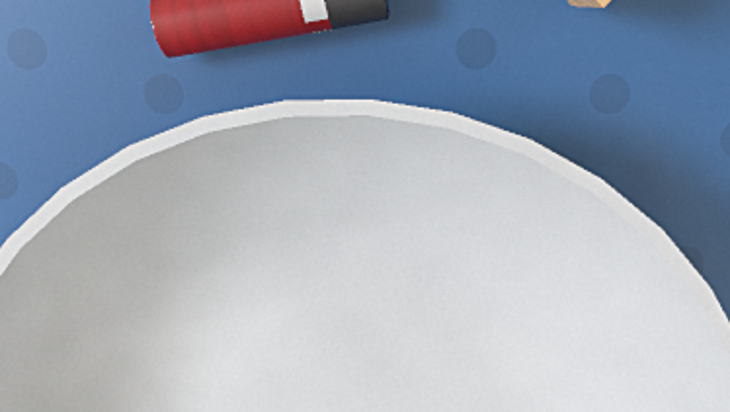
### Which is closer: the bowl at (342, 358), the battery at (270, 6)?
The battery is nearer the lens.

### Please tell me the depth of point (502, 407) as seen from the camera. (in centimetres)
Estimated at 20.5 cm.

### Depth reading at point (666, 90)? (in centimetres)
About 18.7 cm.

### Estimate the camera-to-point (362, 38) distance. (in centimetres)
18.8 cm, roughly.

